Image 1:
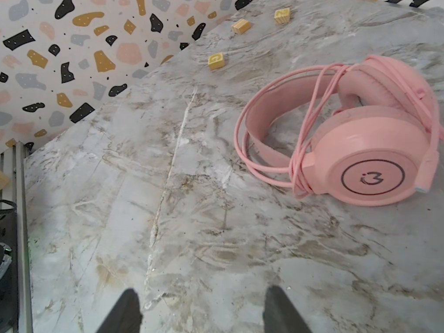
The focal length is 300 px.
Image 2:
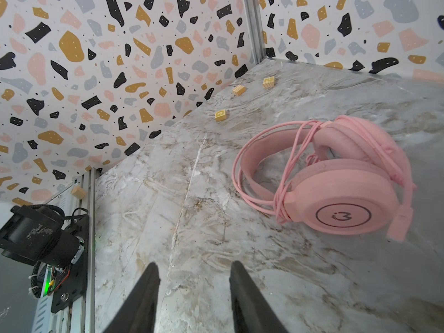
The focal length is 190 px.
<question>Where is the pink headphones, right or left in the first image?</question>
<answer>right</answer>
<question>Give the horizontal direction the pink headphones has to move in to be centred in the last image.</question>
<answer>left</answer>
